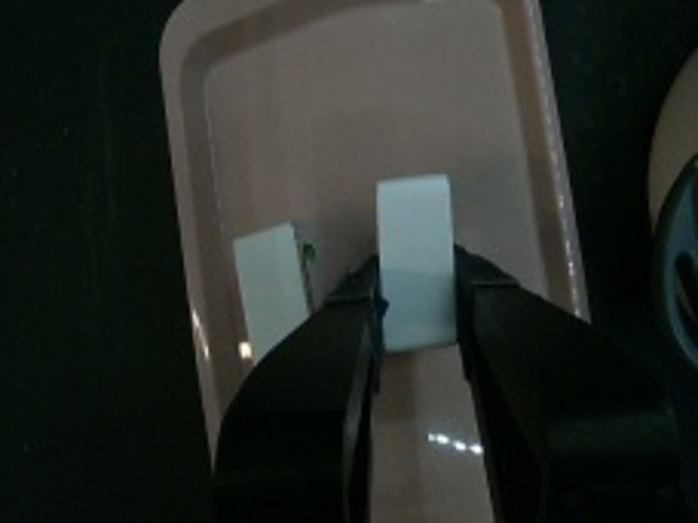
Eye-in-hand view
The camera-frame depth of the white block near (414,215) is 13 cm.
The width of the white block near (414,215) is 2 cm.
